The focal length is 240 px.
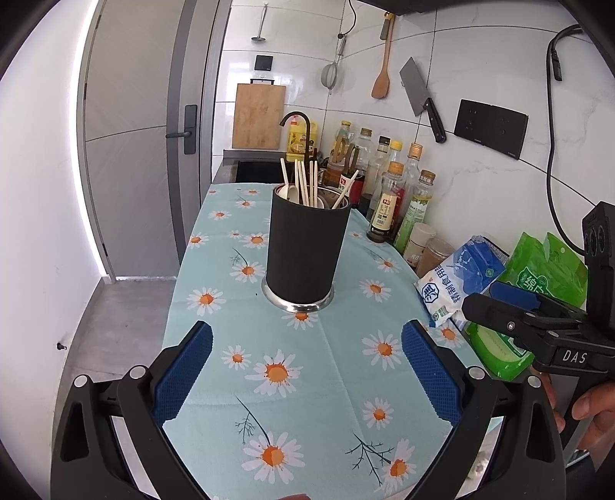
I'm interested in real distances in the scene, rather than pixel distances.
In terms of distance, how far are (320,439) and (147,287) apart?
1.726 meters

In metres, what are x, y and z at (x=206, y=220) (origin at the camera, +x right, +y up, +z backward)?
(-0.254, 0.092, -0.550)

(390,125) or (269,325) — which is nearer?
(269,325)

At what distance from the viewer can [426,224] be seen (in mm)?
485

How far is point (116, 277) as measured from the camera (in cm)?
138.2

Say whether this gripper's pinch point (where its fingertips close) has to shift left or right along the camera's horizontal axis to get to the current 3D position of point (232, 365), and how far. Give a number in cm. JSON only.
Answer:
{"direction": "left", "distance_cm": 9.4}

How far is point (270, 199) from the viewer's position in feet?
2.320

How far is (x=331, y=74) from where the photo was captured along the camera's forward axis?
2.963 feet

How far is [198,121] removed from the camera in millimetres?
1017

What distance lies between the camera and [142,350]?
41.24 inches

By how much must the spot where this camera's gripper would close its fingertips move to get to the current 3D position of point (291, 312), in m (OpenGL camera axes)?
(-0.026, -0.049, -0.221)

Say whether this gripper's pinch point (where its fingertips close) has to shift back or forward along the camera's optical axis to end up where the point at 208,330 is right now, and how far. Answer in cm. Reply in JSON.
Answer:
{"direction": "back", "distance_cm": 2.6}

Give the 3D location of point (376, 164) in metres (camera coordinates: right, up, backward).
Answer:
(0.192, 0.264, -0.622)

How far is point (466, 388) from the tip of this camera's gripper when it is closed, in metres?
0.090

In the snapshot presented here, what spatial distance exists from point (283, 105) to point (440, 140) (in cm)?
92.6

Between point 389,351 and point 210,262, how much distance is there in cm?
34.4

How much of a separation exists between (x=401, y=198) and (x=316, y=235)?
13.34 inches

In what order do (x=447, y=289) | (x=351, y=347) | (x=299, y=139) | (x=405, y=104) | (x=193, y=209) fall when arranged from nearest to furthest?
(x=351, y=347)
(x=447, y=289)
(x=405, y=104)
(x=299, y=139)
(x=193, y=209)

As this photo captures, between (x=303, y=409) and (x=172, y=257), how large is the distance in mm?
1557

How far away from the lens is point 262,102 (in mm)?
1021

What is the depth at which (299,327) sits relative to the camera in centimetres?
32.9

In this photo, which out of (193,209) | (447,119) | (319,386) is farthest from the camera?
(193,209)

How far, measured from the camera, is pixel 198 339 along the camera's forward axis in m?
0.092

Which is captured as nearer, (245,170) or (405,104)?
(405,104)

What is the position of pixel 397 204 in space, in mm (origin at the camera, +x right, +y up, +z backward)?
(214, 128, -535)

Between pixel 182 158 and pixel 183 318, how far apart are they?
115.3 cm

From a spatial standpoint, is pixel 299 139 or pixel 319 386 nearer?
pixel 319 386
